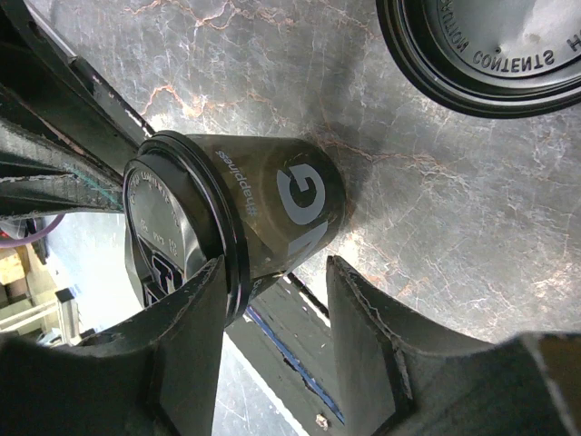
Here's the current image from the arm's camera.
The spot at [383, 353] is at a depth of 6.3 centimeters.
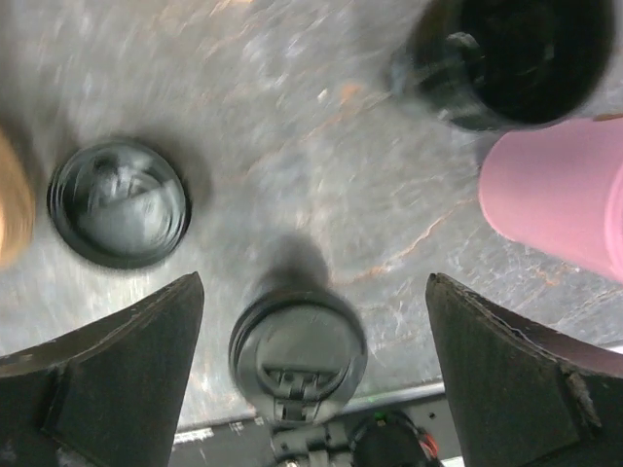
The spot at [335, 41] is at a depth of 31.8 centimeters.
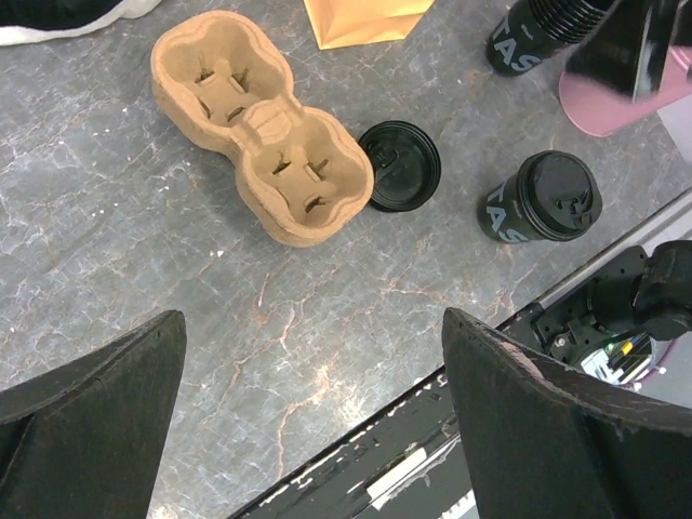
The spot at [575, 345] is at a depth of 54.6 centimeters.
